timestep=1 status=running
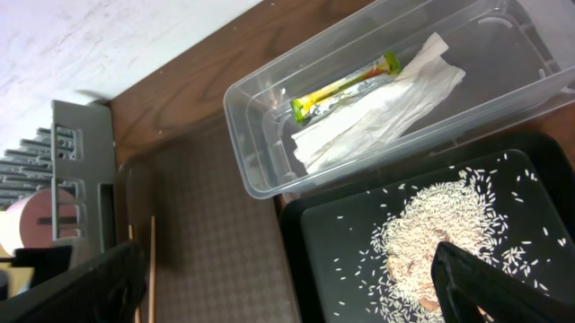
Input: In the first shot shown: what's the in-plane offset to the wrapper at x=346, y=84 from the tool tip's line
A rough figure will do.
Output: 70 millimetres right, then 11 millimetres up
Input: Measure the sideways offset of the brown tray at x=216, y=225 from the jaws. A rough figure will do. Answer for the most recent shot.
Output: 101 millimetres left
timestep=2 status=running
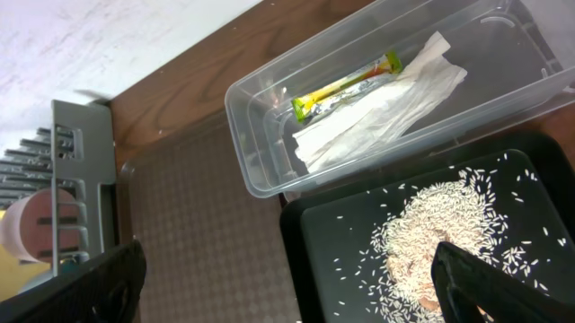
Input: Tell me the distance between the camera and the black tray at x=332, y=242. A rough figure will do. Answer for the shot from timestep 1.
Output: 348 millimetres
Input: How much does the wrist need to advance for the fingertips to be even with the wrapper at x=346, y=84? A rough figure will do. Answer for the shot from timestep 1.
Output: 277 millimetres
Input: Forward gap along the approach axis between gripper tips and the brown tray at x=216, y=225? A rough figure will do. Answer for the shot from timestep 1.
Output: 269 millimetres
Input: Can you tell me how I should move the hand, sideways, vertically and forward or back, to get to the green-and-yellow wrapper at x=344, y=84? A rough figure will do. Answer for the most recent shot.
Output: 68 millimetres right, then 11 millimetres up, then 278 millimetres forward
